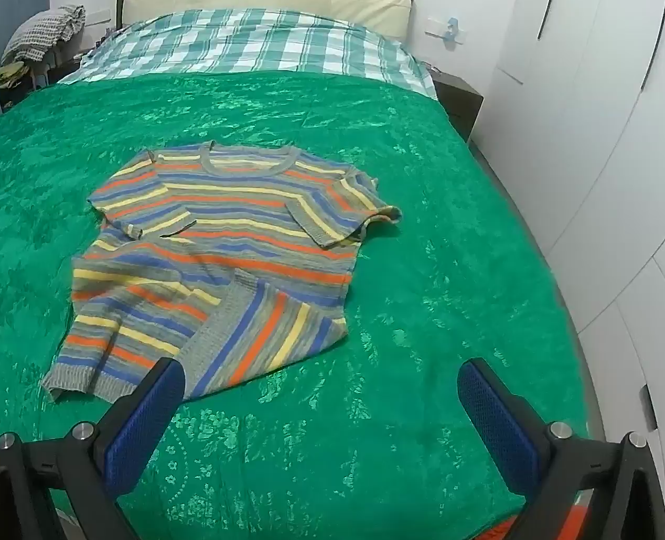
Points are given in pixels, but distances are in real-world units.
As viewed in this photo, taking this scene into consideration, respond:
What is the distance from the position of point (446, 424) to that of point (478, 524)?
5.00 inches

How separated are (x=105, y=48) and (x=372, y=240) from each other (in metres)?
2.01

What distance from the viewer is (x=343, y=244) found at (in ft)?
1.50

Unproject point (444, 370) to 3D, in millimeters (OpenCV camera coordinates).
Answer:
(134, 119, 355)

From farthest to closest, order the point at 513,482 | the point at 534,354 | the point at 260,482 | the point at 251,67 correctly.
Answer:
the point at 251,67
the point at 534,354
the point at 260,482
the point at 513,482

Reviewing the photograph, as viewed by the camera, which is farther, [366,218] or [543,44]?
[543,44]

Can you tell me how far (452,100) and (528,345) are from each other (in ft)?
5.14

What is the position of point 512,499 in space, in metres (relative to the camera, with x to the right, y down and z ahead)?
(0.205, 0.257, 0.253)

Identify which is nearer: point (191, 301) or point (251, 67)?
point (191, 301)

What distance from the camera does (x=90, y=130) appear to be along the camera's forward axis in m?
0.60

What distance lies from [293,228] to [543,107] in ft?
5.03

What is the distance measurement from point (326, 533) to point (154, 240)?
0.40 m

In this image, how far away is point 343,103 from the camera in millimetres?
849

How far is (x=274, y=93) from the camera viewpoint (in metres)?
0.86

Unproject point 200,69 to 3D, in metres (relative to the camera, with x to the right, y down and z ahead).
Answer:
(-0.518, -0.799, 1.030)

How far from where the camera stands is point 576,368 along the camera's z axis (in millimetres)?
377

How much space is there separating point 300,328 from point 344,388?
8.1cm

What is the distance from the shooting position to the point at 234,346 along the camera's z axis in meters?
0.32

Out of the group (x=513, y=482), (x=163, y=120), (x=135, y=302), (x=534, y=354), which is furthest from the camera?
(x=163, y=120)

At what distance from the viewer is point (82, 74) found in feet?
3.41

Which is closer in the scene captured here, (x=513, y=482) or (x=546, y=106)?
(x=513, y=482)

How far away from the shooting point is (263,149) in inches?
23.25

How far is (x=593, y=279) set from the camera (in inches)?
35.61
